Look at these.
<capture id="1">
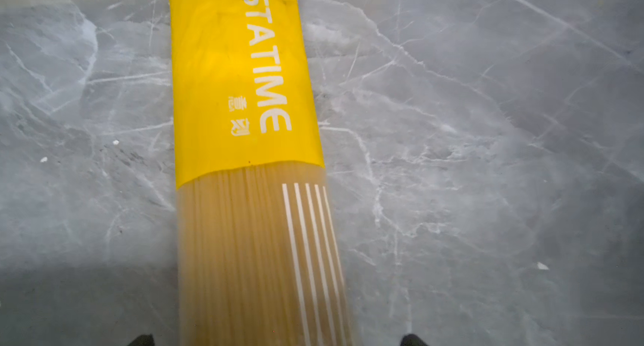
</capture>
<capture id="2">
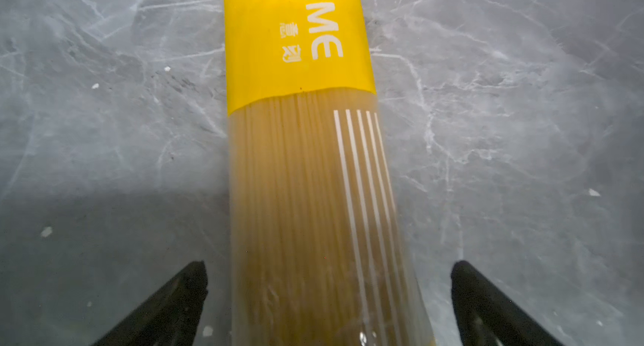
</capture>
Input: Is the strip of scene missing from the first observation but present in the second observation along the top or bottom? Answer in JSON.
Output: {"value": "bottom"}
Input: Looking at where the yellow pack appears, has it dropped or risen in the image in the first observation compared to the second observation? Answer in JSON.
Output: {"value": "dropped"}
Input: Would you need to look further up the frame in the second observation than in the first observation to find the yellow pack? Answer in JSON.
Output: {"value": "yes"}
